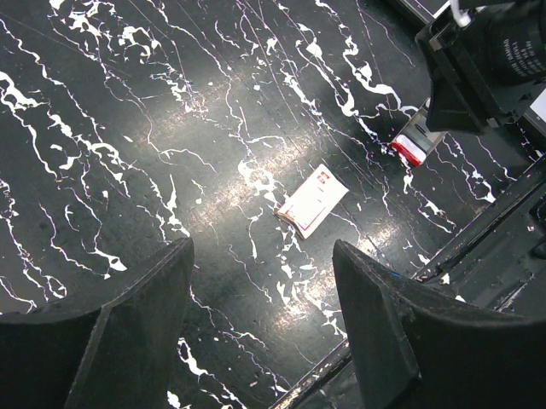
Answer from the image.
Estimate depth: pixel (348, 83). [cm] 36.7 centimeters
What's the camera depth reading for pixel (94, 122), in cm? 33.4 centimeters
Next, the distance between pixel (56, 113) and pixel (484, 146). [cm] 45.8 centimeters
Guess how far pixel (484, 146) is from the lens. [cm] 37.2 centimeters
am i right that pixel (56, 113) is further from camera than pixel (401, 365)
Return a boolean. true
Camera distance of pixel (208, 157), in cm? 34.0 centimeters
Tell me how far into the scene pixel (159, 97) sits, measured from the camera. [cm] 34.5 centimeters
